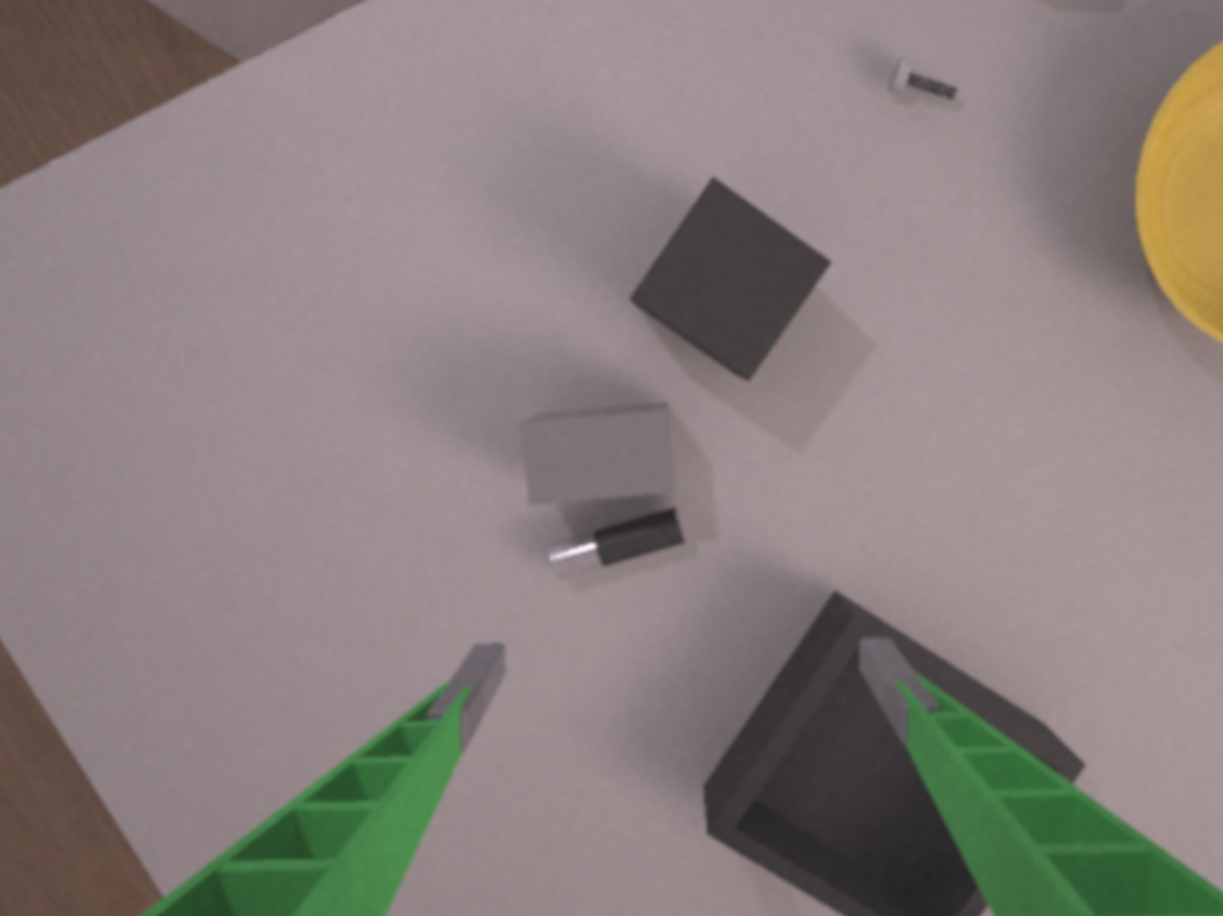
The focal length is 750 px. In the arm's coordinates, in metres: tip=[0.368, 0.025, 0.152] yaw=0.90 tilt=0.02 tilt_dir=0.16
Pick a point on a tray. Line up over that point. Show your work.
Tray: at (858, 789)
Going straight down, the gripper lands at: (676, 523)
Offset right in the image ~ 0.072 m
Offset up in the image ~ -0.112 m
Image right, in the arm's axes = (cos(yaw), sin(yaw)) = (cos(0.90), sin(0.90)) = (0.622, 0.783)
Image up, in the arm's axes = (-sin(yaw), cos(yaw)) = (-0.783, 0.622)
Move = offset right * image right + offset up * image up = 0.072 * (0.622, 0.783) + (-0.112) * (-0.783, 0.622) = (0.132, -0.013) m
New position = tip + move = (0.368, 0.025) + (0.132, -0.013) = (0.500, 0.012) m
Length of the move = sqrt(0.132**2 + (-0.013)**2) = 0.133 m
Lined up to begin with (within 0.02 m)? 0.133 >= 0.02, so no
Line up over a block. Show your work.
Block: at (730, 280)
Going straight down, the gripper lands at: (676, 523)
Offset right in the image ~ 0.016 m
Offset up in the image ~ 0.087 m
Image right, in the arm's axes = (cos(yaw), sin(yaw)) = (cos(0.90), sin(0.90)) = (0.622, 0.783)
Image up, in the arm's axes = (-sin(yaw), cos(yaw)) = (-0.783, 0.622)
Move = offset right * image right + offset up * image up = 0.016 * (0.622, 0.783) + 0.087 * (-0.783, 0.622) = (-0.058, 0.067) m
New position = tip + move = (0.368, 0.025) + (-0.058, 0.067) = (0.310, 0.092) m
Length of the move = sqrt((-0.058)**2 + 0.067**2) = 0.089 m
Lined up to begin with (within 0.02 m)? 0.089 >= 0.02, so no
